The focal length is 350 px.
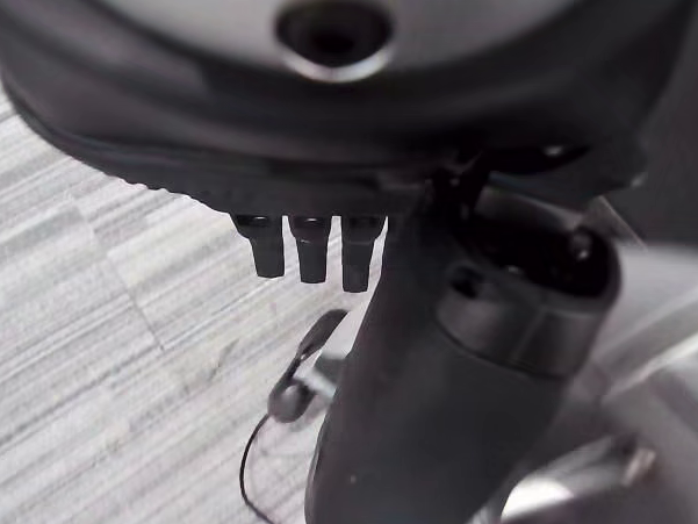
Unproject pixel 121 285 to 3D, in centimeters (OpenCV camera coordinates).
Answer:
(-39.5, 4.1, 60.5)

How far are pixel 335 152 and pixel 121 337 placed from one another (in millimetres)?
662

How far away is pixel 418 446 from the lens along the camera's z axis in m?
0.082

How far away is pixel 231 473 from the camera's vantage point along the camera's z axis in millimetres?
530

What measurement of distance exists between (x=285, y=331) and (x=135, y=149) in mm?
557

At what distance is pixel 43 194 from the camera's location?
2.127 feet

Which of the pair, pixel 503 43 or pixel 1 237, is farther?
pixel 1 237

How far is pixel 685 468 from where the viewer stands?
15.4 centimetres

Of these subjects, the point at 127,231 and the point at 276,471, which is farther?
the point at 127,231

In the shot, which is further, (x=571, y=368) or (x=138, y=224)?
(x=138, y=224)

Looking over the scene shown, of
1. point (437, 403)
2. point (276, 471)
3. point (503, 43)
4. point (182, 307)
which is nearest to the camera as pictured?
point (503, 43)

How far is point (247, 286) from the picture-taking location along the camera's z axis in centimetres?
61.5

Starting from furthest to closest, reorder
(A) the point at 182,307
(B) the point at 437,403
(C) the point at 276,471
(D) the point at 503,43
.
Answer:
(A) the point at 182,307
(C) the point at 276,471
(B) the point at 437,403
(D) the point at 503,43

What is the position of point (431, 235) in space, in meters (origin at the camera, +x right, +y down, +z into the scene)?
(0.015, -0.005, 0.065)

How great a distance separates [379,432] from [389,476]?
1.7cm

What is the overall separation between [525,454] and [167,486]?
24.55 inches

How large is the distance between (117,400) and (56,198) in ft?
1.282

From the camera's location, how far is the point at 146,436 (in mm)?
538

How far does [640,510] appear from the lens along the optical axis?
6.22 inches

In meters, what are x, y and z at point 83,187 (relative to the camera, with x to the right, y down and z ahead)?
(-0.495, -0.138, 0.656)

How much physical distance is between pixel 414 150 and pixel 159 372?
0.635 m

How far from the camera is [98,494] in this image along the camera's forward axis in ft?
1.672

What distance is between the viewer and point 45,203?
64.3 cm
